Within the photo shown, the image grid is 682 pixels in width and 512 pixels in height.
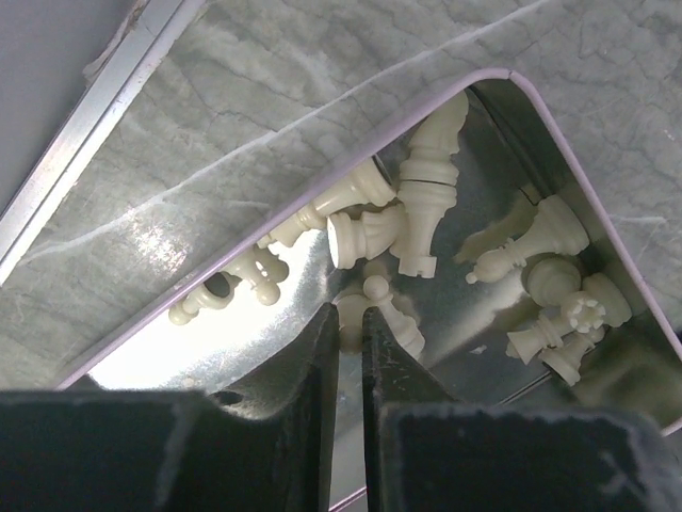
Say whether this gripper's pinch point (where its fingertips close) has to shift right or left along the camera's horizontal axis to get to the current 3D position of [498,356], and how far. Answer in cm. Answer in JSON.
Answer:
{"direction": "right", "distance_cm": 5.5}

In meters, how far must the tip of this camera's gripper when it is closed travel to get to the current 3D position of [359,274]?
0.016

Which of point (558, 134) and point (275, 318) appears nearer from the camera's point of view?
point (558, 134)

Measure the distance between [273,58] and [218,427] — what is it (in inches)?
4.92

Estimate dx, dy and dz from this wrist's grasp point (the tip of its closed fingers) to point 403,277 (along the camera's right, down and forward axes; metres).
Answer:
(0.018, -0.011, 0.011)

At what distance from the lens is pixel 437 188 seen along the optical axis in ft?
0.431

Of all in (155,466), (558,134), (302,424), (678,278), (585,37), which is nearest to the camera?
(155,466)

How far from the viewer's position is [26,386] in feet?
0.584

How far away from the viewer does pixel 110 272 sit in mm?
163

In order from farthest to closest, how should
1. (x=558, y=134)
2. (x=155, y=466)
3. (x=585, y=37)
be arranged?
1. (x=585, y=37)
2. (x=558, y=134)
3. (x=155, y=466)

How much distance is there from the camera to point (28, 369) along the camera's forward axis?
0.577 ft

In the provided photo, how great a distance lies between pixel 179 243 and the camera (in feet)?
0.523

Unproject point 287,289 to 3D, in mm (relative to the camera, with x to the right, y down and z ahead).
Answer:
(-18, 12, 162)

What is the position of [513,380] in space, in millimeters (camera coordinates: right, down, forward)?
(66, 47, 171)

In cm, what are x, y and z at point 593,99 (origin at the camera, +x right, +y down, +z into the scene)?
(8.1, -5.0, 14.2)

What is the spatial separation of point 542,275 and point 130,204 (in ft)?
0.454

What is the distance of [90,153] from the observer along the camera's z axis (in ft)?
0.498

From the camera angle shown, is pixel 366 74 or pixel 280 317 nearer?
pixel 366 74

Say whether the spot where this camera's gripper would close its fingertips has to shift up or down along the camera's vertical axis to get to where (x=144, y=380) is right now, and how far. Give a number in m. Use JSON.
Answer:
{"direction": "down", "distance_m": 0.027}

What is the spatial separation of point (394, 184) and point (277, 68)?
0.050 metres

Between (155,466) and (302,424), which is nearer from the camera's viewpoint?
(155,466)

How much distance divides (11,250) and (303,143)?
0.395 feet

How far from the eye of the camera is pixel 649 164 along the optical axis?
148mm

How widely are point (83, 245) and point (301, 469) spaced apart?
130 millimetres

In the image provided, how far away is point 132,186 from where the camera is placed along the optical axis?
0.153 metres

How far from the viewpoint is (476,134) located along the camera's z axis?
0.145 m

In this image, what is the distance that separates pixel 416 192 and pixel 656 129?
87mm
